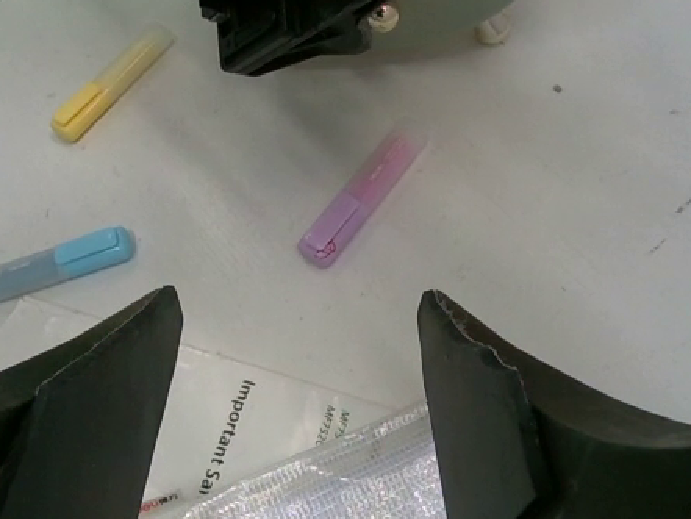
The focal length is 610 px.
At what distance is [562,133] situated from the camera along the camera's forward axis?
0.397 m

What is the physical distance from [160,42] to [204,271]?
0.204 m

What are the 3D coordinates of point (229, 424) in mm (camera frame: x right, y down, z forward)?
(-62, 88, 328)

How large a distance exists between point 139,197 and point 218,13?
0.625 feet

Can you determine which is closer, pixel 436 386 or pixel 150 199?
pixel 436 386

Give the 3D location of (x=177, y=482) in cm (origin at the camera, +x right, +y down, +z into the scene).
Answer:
(-8.7, 11.5, 31.6)

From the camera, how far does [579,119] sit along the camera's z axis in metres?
0.401

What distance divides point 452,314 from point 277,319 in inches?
9.40

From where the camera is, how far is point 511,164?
15.37 inches

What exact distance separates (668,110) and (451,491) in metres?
0.365

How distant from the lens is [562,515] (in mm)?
66

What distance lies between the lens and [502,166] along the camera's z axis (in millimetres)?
390

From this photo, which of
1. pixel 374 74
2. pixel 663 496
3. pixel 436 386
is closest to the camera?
pixel 663 496

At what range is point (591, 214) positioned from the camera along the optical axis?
1.209 feet

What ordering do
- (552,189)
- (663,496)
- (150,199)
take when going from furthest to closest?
(150,199) > (552,189) > (663,496)

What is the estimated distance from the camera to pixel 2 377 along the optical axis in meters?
0.090

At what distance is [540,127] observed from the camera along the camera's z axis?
401 millimetres

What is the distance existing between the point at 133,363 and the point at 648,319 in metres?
0.301

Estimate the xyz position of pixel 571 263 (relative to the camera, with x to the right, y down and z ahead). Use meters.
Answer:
(0.129, 0.002, 0.356)

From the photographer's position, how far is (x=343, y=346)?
347mm

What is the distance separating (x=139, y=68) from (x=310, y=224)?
0.641 ft

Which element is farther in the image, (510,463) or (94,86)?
(94,86)

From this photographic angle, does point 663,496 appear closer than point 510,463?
Yes
